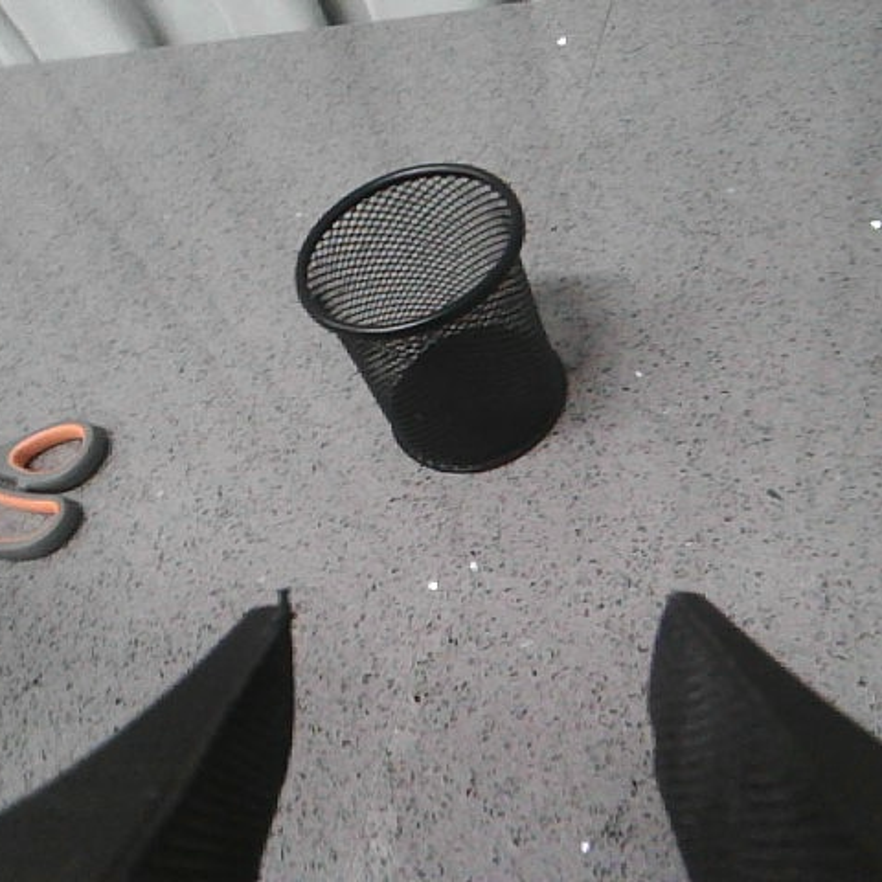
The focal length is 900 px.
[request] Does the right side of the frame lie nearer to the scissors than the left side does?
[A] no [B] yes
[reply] A
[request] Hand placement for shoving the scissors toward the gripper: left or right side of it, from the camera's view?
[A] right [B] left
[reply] B
